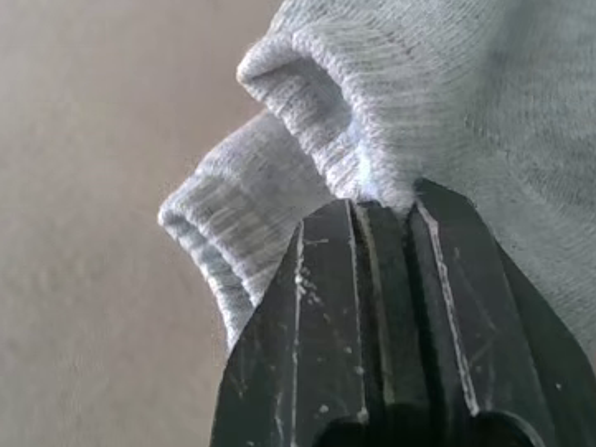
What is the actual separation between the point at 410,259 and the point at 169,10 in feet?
0.39

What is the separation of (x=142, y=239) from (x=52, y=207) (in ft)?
0.07

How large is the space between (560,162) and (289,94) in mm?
51

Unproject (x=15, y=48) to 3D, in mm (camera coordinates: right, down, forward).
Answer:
(-70, -43, 160)

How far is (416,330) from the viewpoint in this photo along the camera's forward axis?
0.222ft

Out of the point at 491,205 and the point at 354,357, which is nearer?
the point at 354,357

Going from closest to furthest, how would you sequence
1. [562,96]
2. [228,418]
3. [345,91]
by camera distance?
[228,418], [345,91], [562,96]

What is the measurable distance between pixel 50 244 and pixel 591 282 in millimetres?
106

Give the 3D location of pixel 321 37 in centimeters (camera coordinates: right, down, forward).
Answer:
(0.4, -2.9, 9.8)

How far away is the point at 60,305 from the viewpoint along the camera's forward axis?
134mm

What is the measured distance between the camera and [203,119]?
0.15 metres

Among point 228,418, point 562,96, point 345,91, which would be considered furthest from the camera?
point 562,96

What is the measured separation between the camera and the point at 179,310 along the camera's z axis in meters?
0.13

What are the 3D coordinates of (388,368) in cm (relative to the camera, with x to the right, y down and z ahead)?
(0.9, 1.4, 6.4)

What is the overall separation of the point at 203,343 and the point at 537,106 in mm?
80

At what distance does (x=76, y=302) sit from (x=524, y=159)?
0.09m

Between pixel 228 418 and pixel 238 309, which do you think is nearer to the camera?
pixel 228 418

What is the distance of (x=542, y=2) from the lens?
0.14 metres

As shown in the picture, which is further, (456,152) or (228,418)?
(456,152)

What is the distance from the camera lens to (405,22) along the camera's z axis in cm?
10.6

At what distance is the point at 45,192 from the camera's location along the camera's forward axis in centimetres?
14.5

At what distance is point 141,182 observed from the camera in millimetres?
146

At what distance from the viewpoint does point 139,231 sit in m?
0.14
